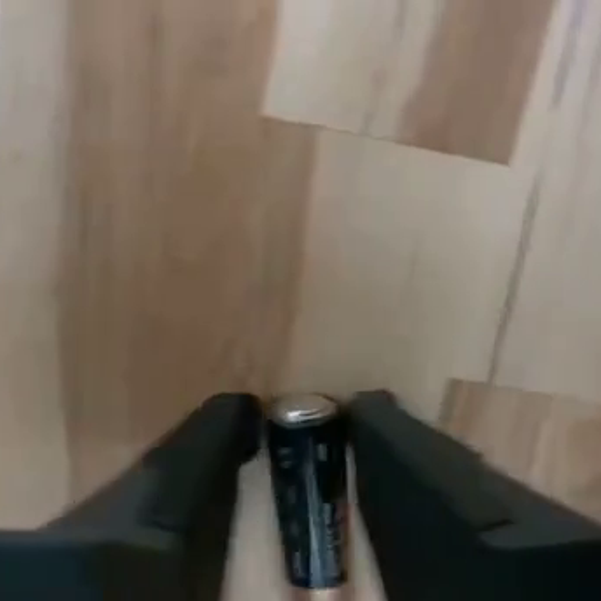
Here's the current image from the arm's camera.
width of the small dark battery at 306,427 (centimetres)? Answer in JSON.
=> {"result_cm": 1.3}
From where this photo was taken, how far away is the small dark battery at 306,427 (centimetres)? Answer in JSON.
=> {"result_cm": 9.5}
